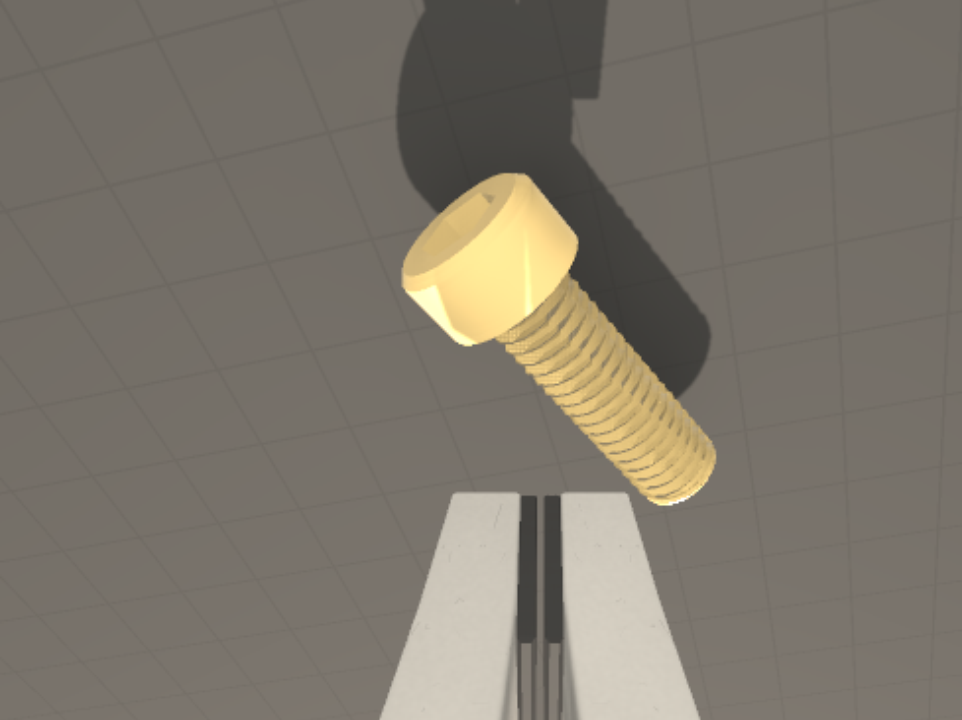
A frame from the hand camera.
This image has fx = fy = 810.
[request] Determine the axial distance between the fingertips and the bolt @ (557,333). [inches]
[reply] Approximately 1.1 in.
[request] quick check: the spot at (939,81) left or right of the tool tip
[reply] Confirmed: right.
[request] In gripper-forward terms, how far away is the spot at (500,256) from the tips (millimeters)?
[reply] About 23 mm, forward only.
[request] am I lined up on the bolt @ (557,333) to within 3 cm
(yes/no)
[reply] yes
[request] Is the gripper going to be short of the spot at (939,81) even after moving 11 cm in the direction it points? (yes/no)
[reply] no
